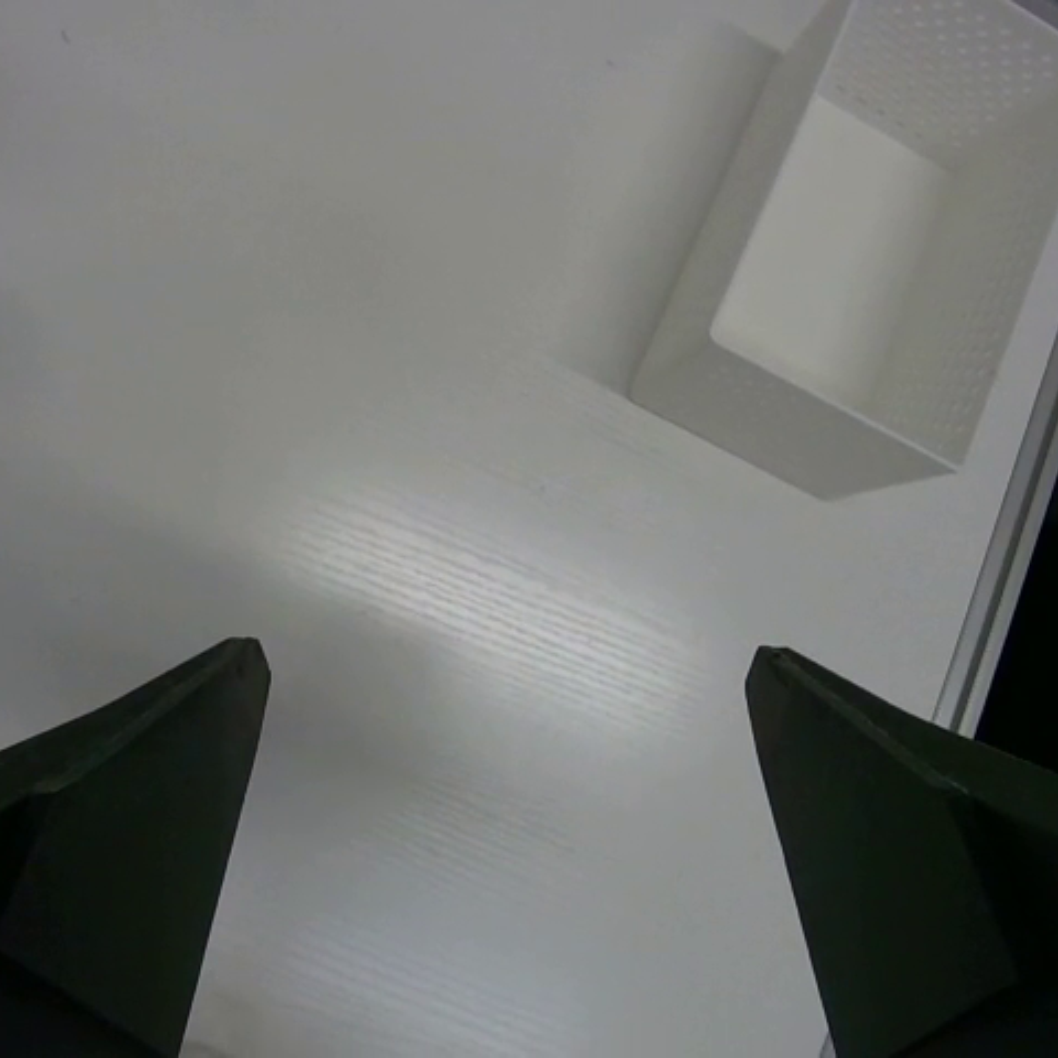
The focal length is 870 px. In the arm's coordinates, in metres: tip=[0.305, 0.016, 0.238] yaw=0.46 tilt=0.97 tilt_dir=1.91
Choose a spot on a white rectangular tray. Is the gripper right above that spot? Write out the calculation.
White rectangular tray: pixel (898, 241)
Going straight down, the gripper lands at: (408, 646)
Offset right in the picture ≈ 0.257 m
Offset up in the picture ≈ 0.212 m
Picture right, in the arm's axes = (cos(yaw), sin(yaw)) = (cos(0.46), sin(0.46)) = (0.896, 0.444)
Picture up, in the arm's axes = (-sin(yaw), cos(yaw)) = (-0.444, 0.896)
Move = offset right · picture right + offset up · picture up = 0.257 · (0.896, 0.444) + 0.212 · (-0.444, 0.896) = (0.136, 0.304) m
Target = tip + move = (0.305, 0.016) + (0.136, 0.304) = (0.441, 0.320) m
Distance to move = √(0.136² + 0.304²) = 0.333 m
Lined up (within 0.02 m)? 0.333 ≥ 0.02, so no
